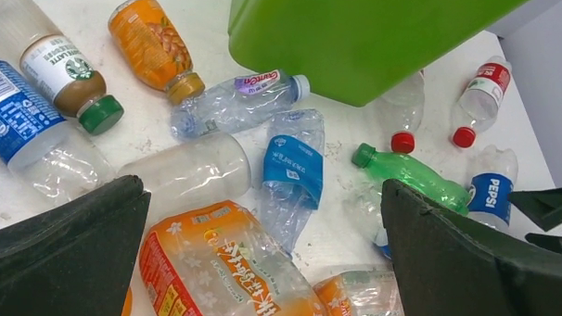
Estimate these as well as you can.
To grab the green bottle located at 388,166 from the side while staying clear of the orange-labelled bottle located at 147,39, approach from its left or right side, camera's view?
Answer: right
Swinging the camera left or right: which one points it more away from the orange-labelled bottle located at 147,39?
Answer: right
